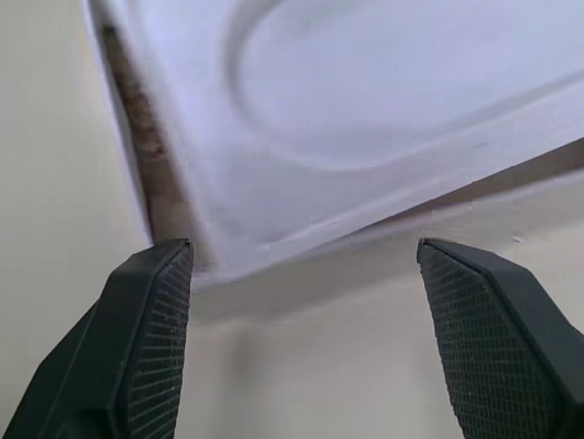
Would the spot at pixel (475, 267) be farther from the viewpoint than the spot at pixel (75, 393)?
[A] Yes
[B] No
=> A
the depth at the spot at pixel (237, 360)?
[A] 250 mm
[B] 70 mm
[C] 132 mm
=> C
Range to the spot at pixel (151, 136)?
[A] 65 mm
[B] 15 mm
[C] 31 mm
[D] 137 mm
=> D
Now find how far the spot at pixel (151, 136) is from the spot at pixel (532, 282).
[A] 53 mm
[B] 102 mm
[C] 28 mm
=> B
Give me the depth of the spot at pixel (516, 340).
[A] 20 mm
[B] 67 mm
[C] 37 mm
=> B
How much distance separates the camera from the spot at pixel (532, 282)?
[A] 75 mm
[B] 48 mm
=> A
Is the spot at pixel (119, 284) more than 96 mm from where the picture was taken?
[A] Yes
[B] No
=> B
